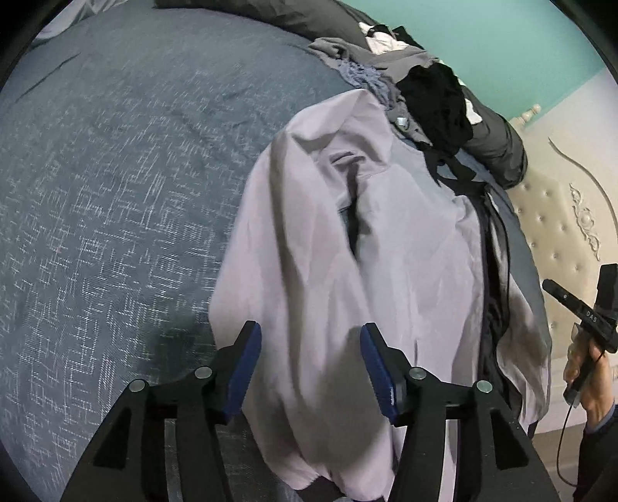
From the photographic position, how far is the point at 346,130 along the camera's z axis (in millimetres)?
225

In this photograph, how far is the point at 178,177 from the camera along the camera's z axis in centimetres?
16.8

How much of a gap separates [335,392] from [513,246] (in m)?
0.89

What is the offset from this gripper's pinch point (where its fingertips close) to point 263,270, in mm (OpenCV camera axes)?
(-26, -29, 6)

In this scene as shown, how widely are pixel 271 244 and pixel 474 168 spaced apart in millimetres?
978

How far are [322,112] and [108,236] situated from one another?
203 millimetres

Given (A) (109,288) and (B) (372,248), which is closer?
(A) (109,288)

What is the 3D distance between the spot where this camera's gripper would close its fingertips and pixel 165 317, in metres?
0.09

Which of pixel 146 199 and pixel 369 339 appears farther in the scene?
pixel 146 199

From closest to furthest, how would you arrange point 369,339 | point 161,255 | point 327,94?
point 369,339 < point 161,255 < point 327,94

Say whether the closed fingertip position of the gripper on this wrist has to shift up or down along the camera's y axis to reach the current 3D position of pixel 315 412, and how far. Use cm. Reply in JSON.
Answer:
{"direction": "down", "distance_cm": 4.6}

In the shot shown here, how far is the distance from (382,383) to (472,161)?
1.07m

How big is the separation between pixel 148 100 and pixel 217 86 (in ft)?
0.32

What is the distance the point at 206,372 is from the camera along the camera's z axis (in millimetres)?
68

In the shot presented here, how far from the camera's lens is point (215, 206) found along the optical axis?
17.7cm

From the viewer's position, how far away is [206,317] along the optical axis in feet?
0.48

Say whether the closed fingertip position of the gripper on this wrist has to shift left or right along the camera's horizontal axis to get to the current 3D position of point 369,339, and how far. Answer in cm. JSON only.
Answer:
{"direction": "right", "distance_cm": 2.6}

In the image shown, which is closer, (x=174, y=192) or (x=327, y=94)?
(x=174, y=192)

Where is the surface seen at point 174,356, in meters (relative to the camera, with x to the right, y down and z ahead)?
(-0.085, 0.061, 0.124)

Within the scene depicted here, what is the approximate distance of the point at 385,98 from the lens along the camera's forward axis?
1.474ft

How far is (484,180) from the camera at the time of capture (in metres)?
0.76

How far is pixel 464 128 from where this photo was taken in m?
0.55

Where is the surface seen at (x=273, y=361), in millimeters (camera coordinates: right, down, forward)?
(-19, 55, 121)

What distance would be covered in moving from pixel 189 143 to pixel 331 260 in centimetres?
17.3

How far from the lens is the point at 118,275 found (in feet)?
0.40

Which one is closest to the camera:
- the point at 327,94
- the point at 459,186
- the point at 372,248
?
the point at 372,248

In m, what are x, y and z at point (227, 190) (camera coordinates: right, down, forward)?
(-0.069, -0.059, 0.187)
